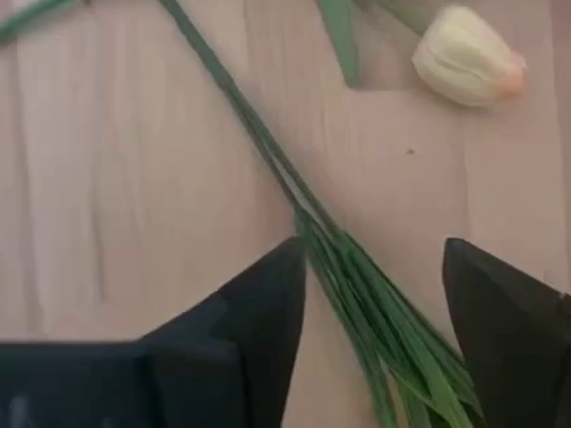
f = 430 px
[request] How big is the gap between the gripper tips and the cream tulip near (465,55)?
(A) 66 mm (B) 162 mm (C) 42 mm (D) 104 mm
[reply] (D) 104 mm
